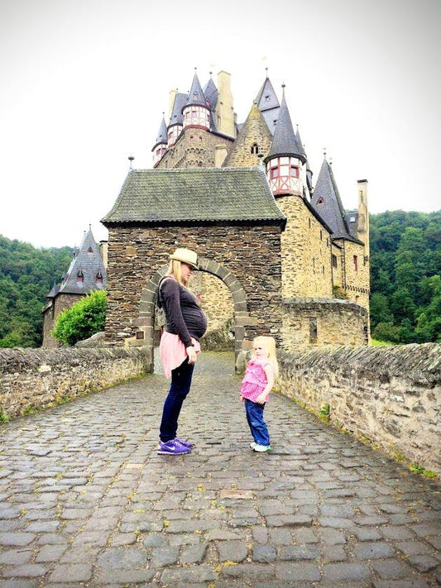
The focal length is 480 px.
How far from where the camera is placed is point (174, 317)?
14.9 ft

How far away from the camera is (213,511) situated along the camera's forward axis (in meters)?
2.98

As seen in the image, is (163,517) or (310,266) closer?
(163,517)

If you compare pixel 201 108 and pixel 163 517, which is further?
pixel 201 108

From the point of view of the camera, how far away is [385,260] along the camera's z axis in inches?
2628

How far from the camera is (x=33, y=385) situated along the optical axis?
7004 mm

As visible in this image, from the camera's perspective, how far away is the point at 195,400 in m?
8.91

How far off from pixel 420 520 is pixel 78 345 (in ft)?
56.9

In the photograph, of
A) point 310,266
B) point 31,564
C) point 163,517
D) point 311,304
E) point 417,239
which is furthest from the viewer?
point 417,239

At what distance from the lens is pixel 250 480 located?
11.9ft

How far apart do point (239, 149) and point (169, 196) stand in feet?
84.9

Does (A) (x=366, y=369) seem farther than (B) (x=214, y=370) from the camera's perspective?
No

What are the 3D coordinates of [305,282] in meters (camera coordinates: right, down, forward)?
(6.03, -0.82, 34.09)

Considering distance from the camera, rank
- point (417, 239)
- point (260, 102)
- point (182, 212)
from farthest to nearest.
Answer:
point (417, 239) → point (260, 102) → point (182, 212)

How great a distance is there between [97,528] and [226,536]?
733 mm

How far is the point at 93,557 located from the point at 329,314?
22.4m

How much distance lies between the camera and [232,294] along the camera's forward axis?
662 inches

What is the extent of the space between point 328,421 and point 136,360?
31.3 feet

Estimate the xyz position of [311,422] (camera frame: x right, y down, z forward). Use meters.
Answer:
(1.20, 1.69, 6.33)

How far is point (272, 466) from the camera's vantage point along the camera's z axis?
405 cm

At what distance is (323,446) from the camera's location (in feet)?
15.7

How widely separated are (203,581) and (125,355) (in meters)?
11.7

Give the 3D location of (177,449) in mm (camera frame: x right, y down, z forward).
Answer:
(-399, 1441, 4461)
